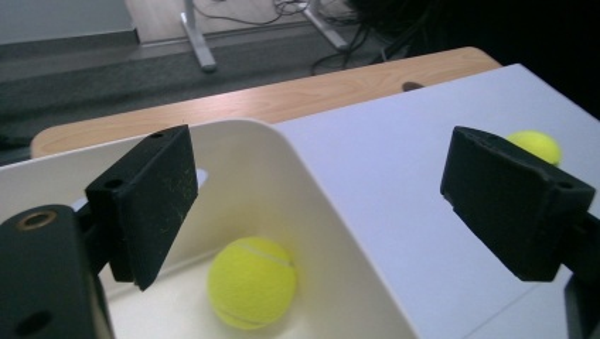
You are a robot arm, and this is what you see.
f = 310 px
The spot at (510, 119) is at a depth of 0.49 meters.
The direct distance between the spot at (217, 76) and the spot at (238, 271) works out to 1.42 meters.
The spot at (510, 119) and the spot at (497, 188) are 0.51 meters apart.
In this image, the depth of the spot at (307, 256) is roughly 0.21 meters.
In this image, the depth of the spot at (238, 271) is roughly 0.22 meters.
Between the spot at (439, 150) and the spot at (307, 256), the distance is 0.29 meters.
